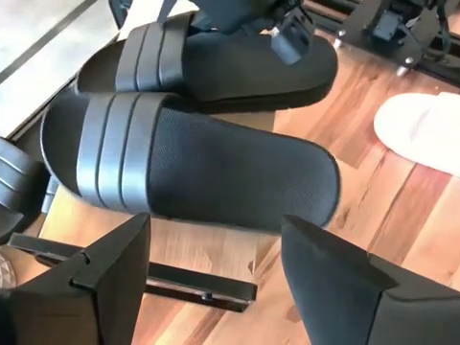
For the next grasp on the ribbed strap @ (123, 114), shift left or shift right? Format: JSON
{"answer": "left"}

